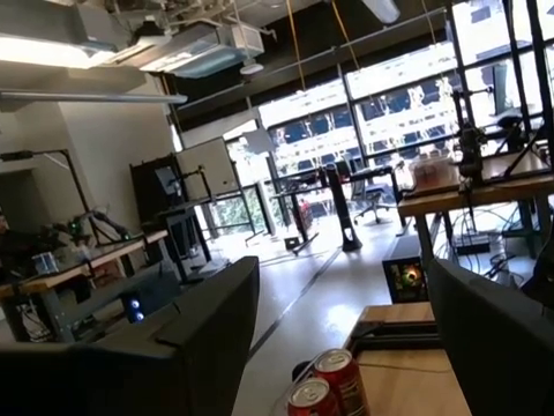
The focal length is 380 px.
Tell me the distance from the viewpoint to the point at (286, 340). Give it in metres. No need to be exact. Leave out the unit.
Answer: 2.6
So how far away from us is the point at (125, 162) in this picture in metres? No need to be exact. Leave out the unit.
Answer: 5.0
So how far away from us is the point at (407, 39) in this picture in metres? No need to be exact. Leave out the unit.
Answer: 4.2
